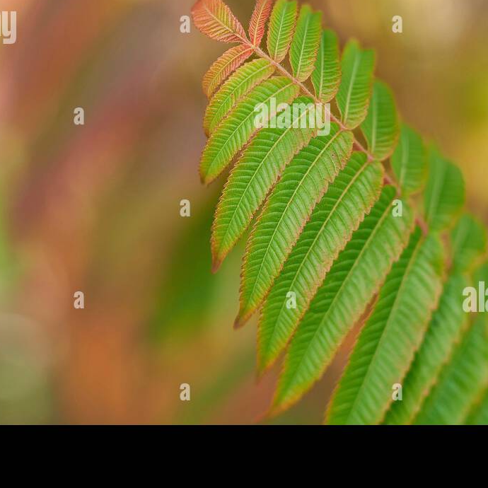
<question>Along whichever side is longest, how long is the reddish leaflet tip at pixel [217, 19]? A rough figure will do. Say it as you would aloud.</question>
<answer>two centimetres</answer>
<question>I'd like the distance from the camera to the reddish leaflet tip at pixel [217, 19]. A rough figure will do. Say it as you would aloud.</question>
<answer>thirty-three centimetres</answer>
